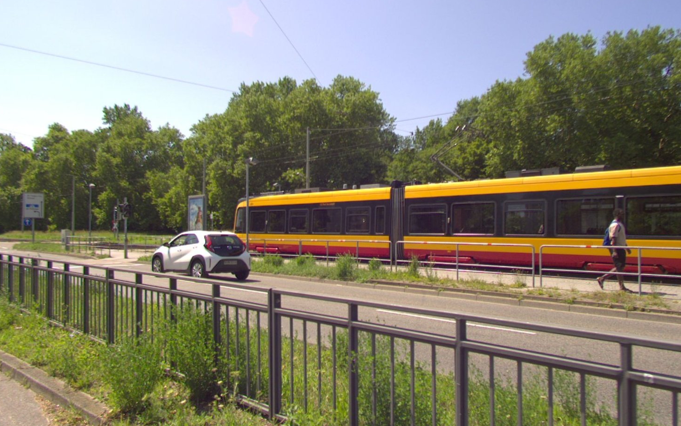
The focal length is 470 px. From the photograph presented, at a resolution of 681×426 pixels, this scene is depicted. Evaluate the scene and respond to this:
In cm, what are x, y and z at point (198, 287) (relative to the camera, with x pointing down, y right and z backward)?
(199, -395, -1289)

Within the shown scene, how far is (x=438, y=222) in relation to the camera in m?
21.4

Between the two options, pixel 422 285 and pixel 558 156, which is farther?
pixel 558 156

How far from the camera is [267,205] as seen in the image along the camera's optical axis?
26.3 metres

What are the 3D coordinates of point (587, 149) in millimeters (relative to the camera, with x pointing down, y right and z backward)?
(-6492, 26190, -49587)

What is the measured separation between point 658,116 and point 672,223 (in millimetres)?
41879

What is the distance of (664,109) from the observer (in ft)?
174

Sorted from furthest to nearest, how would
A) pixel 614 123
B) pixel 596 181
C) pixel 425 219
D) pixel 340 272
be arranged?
1. pixel 614 123
2. pixel 425 219
3. pixel 596 181
4. pixel 340 272

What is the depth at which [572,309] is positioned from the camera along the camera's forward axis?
9292mm

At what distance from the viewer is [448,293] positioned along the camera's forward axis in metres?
11.2

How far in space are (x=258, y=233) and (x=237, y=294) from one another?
15298 millimetres

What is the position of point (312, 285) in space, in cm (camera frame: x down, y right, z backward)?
(207, -82, -1361)

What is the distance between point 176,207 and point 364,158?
104ft

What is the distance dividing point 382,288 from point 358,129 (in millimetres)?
57394

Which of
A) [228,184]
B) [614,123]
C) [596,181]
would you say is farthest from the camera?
[228,184]

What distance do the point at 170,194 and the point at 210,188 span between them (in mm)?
10407

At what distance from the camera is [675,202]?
607 inches

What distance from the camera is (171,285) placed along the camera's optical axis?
13299 millimetres

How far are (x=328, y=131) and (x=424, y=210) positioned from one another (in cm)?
5339

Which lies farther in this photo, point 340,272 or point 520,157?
point 520,157

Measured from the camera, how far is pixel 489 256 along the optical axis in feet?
56.6

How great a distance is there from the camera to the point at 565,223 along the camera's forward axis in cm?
1717

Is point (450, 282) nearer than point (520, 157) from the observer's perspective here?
Yes
